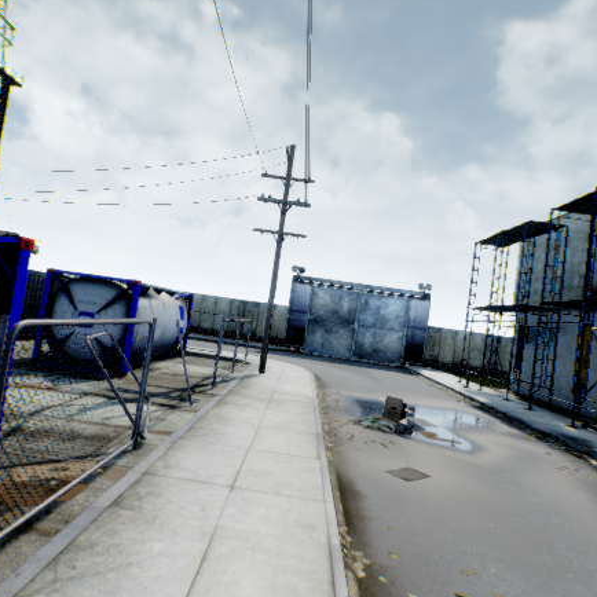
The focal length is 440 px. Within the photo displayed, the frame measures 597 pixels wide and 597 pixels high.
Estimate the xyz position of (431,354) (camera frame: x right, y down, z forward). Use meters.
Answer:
(10.98, 4.67, 36.86)

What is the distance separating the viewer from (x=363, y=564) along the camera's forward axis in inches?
204

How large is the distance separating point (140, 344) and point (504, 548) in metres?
12.0

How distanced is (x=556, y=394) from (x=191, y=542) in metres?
22.8

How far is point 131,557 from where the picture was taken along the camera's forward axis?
4.32 metres

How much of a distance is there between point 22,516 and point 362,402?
1317 cm

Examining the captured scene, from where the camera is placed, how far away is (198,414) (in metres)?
10.3

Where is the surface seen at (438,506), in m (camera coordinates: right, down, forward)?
(2.29, 3.44, 7.34)

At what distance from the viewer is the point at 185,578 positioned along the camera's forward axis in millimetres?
4123

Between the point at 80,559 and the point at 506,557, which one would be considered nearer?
the point at 80,559

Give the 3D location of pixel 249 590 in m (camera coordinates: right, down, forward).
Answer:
(-0.46, 2.70, 4.09)

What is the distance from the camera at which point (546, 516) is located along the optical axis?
25.0ft

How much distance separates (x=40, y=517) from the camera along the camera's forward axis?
189 inches

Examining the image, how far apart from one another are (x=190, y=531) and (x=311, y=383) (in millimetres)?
13263

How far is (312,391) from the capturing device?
52.7 feet

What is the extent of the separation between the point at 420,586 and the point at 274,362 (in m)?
19.2

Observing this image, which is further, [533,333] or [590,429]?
[533,333]

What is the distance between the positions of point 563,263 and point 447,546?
66.2 feet

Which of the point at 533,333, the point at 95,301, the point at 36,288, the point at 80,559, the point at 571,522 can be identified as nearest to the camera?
the point at 80,559

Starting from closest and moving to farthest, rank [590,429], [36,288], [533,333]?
[590,429] → [36,288] → [533,333]

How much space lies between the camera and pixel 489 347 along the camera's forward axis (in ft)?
121

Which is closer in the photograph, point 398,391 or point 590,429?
point 590,429

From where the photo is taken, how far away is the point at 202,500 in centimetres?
583
